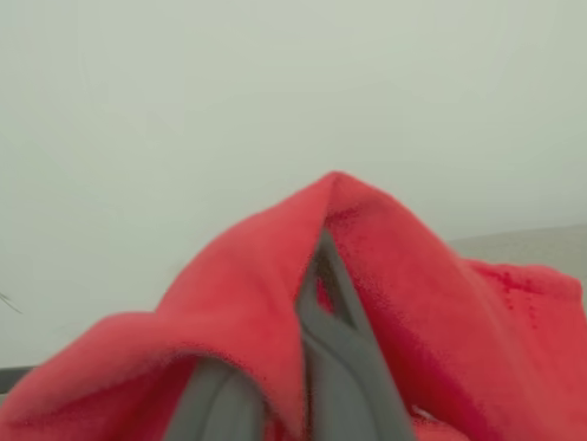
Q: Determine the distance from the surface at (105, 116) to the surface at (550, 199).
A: About 58.3 centimetres.
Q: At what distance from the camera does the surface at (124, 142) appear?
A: About 75.9 centimetres.
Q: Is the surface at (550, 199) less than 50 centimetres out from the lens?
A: No.
